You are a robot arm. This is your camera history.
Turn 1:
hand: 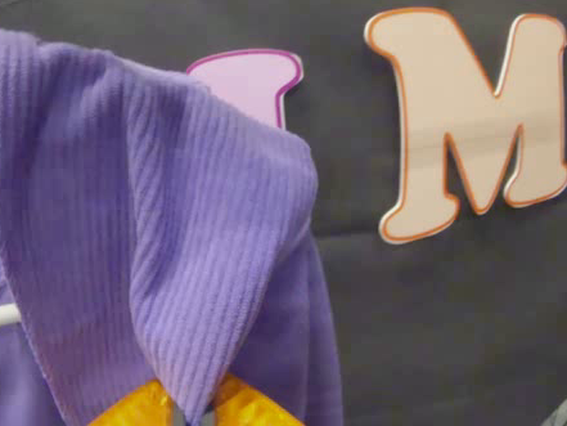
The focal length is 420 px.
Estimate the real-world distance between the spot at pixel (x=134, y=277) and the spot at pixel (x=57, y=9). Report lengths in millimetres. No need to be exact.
433 millimetres.
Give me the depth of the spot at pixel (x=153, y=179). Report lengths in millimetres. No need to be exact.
116 millimetres.
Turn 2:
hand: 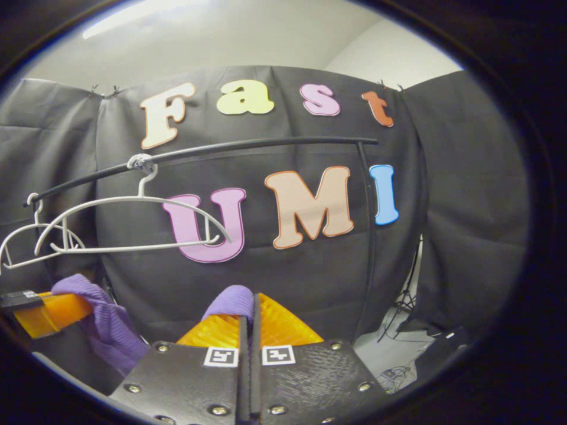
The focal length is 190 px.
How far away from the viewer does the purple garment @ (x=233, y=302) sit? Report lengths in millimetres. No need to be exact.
110 millimetres.
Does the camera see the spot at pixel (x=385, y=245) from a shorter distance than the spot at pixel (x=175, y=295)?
No.
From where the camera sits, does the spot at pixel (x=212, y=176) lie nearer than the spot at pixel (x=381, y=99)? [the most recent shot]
Yes.
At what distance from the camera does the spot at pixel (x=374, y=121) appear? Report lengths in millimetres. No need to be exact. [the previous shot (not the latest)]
461 millimetres.
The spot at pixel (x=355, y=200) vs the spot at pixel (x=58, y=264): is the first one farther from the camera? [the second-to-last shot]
Yes.
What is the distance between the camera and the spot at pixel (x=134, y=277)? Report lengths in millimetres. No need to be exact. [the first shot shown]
115 millimetres.
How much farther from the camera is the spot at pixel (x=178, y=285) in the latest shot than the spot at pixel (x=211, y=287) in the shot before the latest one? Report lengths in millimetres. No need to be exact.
477 millimetres.
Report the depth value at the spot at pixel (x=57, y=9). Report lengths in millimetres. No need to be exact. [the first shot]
365 millimetres.
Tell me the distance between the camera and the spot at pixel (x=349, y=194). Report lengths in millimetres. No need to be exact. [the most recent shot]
739 millimetres.
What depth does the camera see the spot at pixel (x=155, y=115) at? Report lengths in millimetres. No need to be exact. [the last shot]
556 millimetres.
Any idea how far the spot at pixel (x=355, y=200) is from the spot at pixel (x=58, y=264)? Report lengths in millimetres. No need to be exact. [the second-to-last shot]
412 millimetres.
